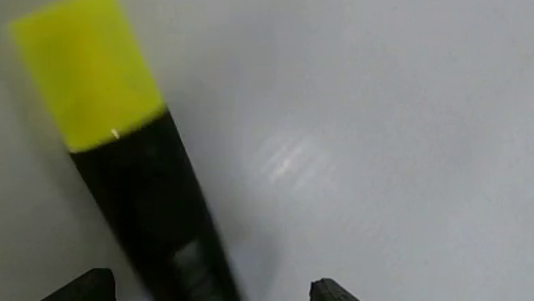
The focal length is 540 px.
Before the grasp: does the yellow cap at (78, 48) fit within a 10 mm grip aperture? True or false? False
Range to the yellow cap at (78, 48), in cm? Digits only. 12.2
